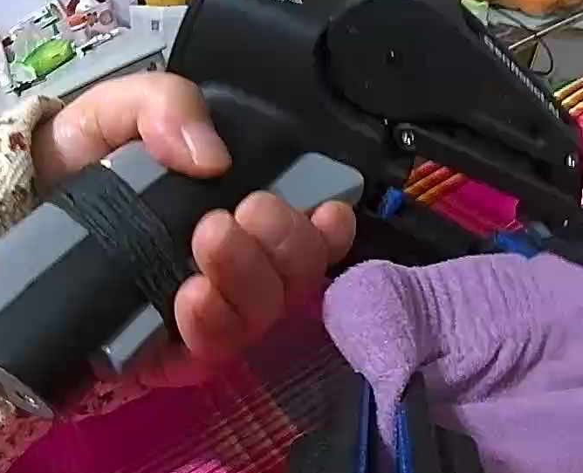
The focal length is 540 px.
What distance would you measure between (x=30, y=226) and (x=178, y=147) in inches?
1.53

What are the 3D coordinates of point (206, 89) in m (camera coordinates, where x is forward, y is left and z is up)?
(0.143, 0.024, 0.040)

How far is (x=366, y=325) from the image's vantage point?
12.8 centimetres

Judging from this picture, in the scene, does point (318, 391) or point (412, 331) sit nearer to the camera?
point (412, 331)

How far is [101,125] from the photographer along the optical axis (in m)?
0.133

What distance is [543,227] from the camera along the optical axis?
0.164 meters

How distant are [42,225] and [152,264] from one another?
0.026m

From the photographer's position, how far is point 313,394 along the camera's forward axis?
19.2 cm

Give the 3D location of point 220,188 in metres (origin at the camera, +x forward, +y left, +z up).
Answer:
(0.127, 0.017, 0.011)

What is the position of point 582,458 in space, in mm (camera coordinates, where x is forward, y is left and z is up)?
(117, -75, -59)

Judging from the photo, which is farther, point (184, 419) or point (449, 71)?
point (184, 419)

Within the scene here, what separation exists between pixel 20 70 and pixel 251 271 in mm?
1192

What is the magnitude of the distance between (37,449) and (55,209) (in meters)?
0.139

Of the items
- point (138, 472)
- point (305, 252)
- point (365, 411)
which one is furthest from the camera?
point (138, 472)

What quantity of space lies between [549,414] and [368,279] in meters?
0.063

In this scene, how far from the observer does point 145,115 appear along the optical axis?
0.126 m

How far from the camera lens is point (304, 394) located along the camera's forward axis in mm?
193

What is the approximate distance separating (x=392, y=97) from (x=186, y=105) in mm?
55

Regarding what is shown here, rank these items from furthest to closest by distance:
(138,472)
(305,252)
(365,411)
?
(138,472) > (305,252) > (365,411)

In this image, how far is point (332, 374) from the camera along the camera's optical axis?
0.647ft

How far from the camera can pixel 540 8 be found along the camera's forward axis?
810mm

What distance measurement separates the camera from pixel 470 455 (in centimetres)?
8.7
